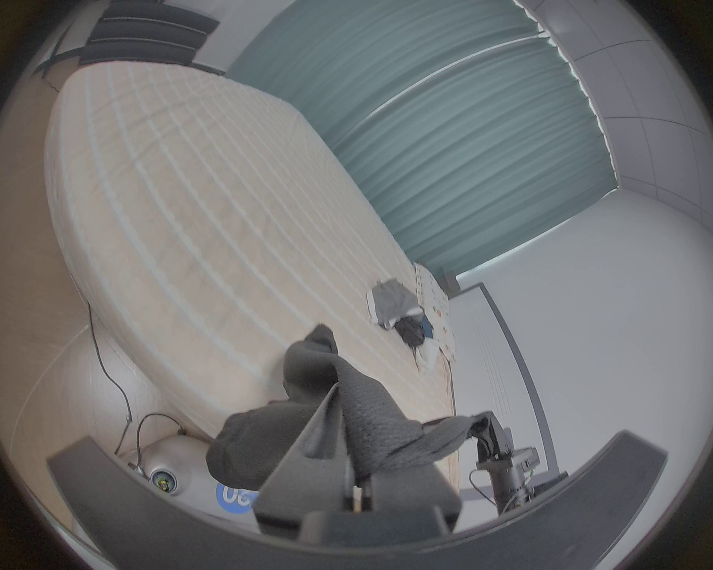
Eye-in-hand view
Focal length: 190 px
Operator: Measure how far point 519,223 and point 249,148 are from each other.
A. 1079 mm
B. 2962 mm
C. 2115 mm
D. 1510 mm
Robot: C.
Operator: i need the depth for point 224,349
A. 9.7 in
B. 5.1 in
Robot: A.
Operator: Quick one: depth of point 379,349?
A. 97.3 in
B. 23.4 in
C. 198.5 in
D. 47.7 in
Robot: B.
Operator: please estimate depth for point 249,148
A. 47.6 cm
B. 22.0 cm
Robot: A.
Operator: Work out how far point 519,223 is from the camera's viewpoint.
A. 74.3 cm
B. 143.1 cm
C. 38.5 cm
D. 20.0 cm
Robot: B.
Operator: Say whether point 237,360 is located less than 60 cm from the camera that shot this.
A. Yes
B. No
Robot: A.
